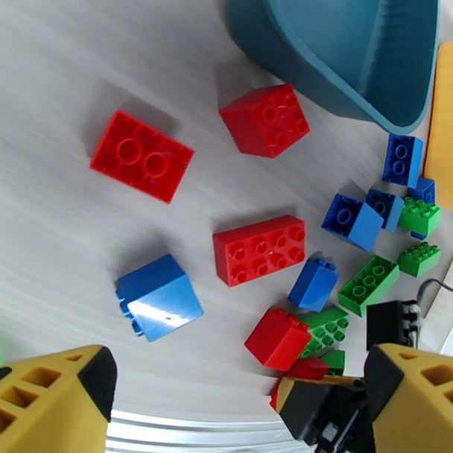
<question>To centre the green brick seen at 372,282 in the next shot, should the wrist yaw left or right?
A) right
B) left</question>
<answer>A)</answer>
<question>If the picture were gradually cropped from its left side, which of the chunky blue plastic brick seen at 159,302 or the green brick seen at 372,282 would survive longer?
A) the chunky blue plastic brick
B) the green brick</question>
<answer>B)</answer>
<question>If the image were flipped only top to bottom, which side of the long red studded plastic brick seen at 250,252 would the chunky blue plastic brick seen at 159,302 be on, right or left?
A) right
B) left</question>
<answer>B)</answer>
